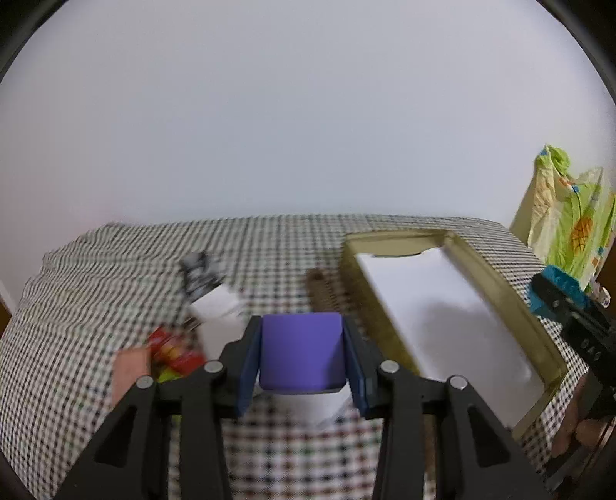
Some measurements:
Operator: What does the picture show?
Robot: A black gripper holds a purple block over a checkered cloth with a white-bottomed tray and assorted small items, while another gripper at the right holds a blue object.
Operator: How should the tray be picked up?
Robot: Grip it by its rim.
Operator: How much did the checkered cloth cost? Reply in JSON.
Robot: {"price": null, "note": "can't tell from the photo"}
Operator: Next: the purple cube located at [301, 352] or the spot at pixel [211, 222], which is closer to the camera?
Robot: The purple cube located at [301, 352].
